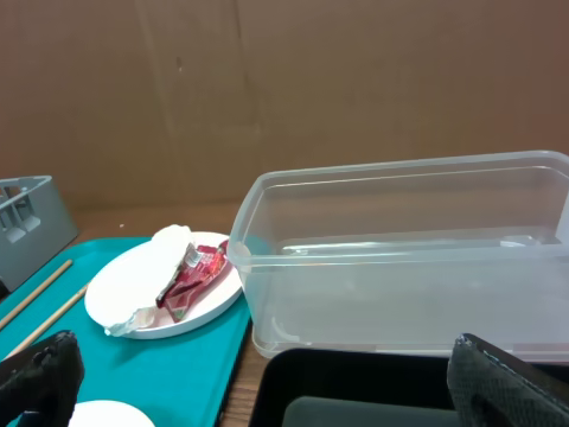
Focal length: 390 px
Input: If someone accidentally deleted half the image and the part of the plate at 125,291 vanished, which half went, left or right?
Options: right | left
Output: left
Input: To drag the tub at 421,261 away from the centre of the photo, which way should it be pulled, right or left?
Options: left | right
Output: right
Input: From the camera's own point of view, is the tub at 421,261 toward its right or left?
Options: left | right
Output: right
